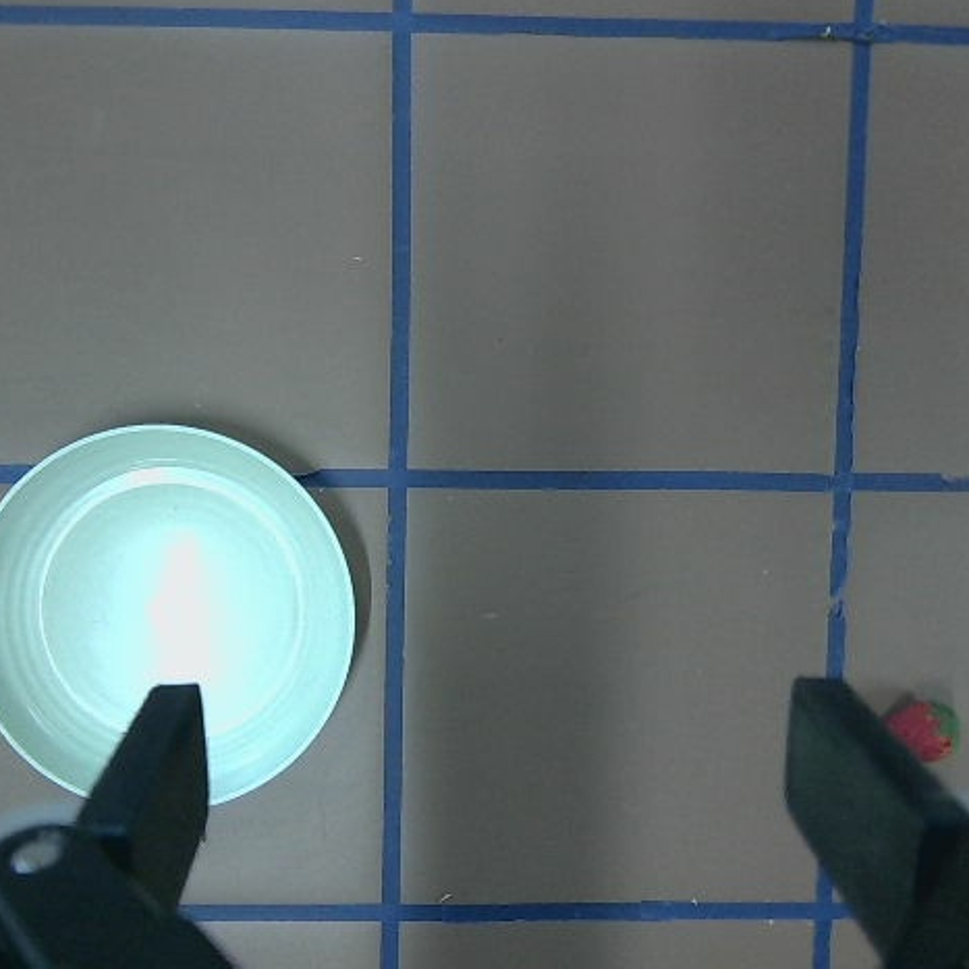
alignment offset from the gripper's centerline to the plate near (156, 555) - 0.16 m to the left, 0.08 m down
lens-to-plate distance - 0.51 m
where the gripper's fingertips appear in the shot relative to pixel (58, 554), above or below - below
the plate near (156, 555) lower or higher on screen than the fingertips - higher
